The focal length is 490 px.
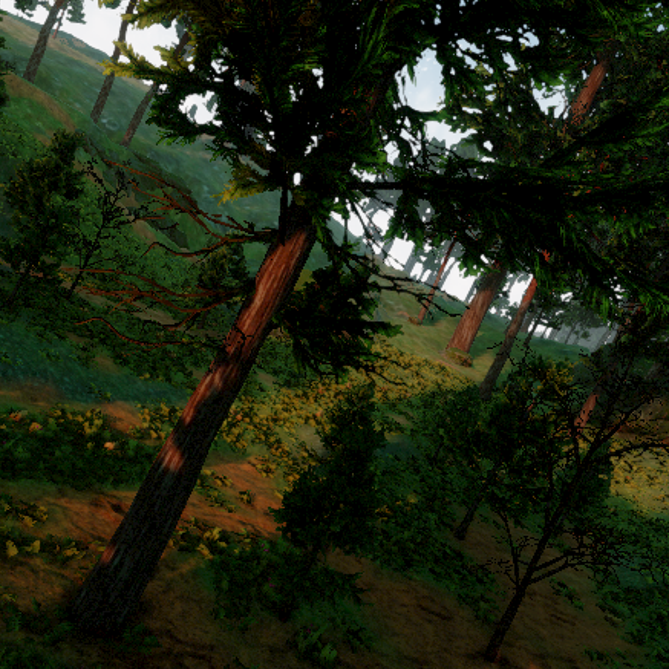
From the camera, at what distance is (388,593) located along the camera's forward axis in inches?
412

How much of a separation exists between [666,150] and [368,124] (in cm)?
3617

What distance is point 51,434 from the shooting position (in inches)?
419

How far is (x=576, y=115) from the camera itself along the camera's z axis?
43344 millimetres

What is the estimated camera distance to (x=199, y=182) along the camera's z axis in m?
67.0

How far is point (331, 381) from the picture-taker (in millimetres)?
26539

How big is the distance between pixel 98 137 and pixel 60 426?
4416cm

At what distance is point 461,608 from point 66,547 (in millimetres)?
8549

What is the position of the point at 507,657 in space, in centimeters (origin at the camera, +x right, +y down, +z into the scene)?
(348, 657, 981)

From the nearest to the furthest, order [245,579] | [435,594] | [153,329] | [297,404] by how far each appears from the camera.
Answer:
[245,579], [435,594], [297,404], [153,329]

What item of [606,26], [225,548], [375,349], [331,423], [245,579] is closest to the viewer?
[606,26]

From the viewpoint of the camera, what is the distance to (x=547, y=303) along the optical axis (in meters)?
53.2

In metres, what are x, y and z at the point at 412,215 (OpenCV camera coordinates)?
(1.01, -1.57, 6.69)

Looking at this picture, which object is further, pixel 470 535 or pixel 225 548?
pixel 470 535

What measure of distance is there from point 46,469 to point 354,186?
823 centimetres

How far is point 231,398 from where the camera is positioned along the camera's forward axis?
20.5 ft

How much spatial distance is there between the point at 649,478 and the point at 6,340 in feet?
100

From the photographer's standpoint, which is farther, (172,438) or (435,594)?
(435,594)

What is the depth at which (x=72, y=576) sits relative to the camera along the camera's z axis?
22.1 feet

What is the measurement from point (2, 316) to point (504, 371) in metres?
40.3

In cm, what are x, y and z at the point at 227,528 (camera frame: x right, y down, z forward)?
(-238, 431, 1045)

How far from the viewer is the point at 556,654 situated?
10658mm

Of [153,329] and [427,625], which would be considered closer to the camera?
[427,625]
